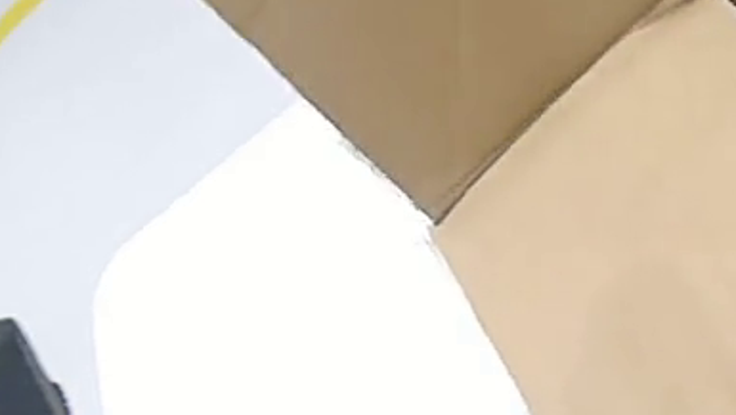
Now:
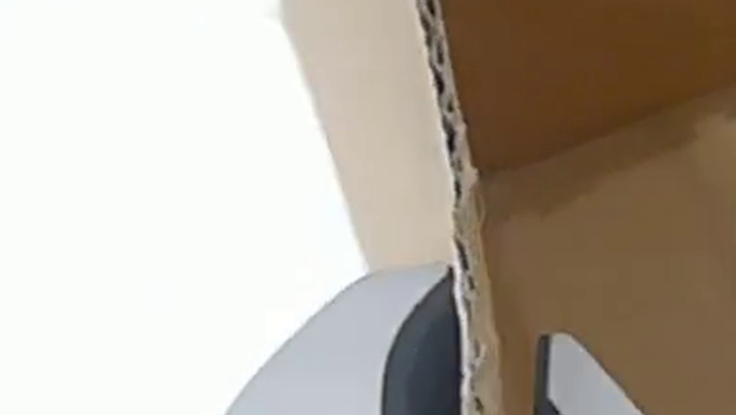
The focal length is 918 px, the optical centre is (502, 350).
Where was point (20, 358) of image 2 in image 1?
out of view
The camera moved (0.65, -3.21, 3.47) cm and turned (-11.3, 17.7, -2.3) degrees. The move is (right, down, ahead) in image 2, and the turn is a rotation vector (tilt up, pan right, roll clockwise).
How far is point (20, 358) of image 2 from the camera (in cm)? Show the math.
In image 1: out of view, so can't triangulate
Depth ≈ 42.3 cm
